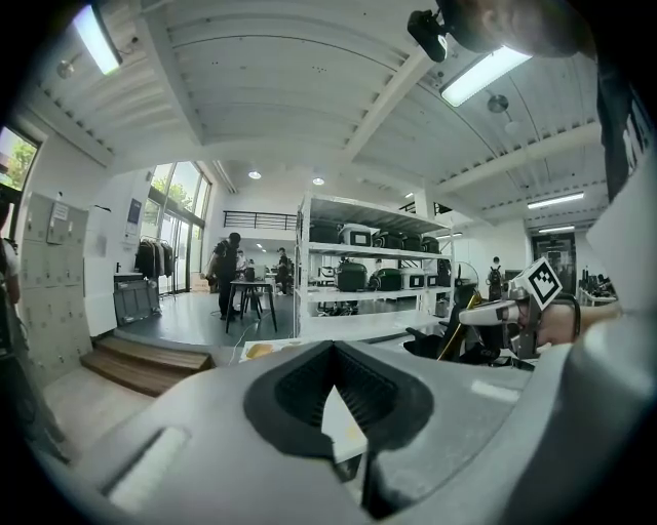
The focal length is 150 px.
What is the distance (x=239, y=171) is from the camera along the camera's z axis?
541.7 cm

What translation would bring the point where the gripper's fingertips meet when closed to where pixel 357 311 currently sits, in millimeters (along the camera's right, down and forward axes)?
(596, 958, 3067)

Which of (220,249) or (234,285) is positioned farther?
(220,249)

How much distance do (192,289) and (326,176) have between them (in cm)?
645.4

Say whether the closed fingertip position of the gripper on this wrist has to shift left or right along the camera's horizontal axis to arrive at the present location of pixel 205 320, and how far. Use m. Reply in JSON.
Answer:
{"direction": "left", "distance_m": 2.077}

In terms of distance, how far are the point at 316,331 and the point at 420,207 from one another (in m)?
2.42

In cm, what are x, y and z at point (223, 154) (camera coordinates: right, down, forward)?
(-132.0, -136.9, 146.3)

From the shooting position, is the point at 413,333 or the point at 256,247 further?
the point at 256,247

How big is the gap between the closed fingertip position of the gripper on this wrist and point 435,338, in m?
1.83

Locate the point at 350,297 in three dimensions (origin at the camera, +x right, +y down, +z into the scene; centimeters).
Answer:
(18.0, 29.1, 128.8)

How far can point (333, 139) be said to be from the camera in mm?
1637

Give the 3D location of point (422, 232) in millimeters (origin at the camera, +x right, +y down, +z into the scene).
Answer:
(1339, -455, 2008)

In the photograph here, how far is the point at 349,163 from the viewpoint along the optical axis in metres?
1.81

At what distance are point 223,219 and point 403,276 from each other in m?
7.34

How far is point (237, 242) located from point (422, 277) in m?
2.90

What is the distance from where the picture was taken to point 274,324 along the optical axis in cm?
211.1

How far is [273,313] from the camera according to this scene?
213.2cm

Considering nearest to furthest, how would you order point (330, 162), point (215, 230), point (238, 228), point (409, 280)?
point (409, 280) → point (330, 162) → point (215, 230) → point (238, 228)

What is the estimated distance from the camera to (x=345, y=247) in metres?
1.26

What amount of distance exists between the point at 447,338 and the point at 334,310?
2.23 m

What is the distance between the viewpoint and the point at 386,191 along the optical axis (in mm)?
6309

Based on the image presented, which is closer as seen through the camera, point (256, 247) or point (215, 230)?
point (215, 230)

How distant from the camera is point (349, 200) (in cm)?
128.3

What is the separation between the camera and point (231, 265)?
93.85 inches

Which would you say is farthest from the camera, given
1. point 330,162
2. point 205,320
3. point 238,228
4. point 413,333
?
point 238,228

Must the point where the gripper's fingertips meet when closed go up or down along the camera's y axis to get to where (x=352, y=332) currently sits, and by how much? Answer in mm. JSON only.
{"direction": "down", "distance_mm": 582}

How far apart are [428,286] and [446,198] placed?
6.619ft
